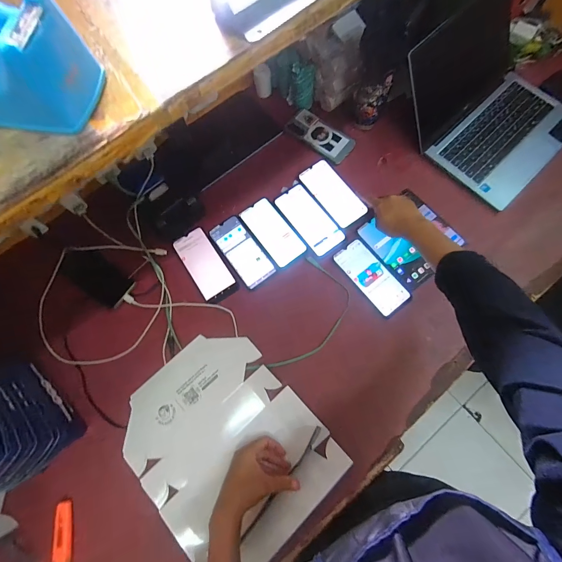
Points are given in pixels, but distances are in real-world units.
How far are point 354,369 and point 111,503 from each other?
68.5cm

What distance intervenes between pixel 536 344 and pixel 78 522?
93.4 centimetres

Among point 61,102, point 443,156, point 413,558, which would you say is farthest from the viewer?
point 443,156

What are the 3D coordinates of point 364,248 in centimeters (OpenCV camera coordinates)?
(17.4, -6.7, 61.6)

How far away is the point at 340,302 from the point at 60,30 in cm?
51.5

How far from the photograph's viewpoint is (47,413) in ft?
1.597

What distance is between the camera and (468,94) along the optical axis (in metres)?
0.711

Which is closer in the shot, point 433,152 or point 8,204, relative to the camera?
point 8,204

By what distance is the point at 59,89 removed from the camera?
0.177 metres

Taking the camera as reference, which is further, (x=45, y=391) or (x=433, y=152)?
(x=433, y=152)

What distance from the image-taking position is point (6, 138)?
0.200 metres

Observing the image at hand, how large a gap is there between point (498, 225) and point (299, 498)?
2.173ft

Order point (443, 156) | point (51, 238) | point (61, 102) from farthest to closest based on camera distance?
point (51, 238)
point (443, 156)
point (61, 102)

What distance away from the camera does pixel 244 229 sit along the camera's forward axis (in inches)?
25.03

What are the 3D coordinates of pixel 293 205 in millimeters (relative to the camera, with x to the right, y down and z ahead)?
(27, -164, 644)

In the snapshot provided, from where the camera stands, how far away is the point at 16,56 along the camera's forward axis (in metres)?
0.153

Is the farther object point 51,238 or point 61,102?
point 51,238

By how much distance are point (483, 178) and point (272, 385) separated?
621 mm

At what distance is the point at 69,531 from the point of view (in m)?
0.501

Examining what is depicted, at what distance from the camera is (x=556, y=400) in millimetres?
252

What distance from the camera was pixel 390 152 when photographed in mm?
691

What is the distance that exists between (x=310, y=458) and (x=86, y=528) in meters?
0.574

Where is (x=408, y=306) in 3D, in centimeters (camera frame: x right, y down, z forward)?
(25.2, 5.1, 58.9)
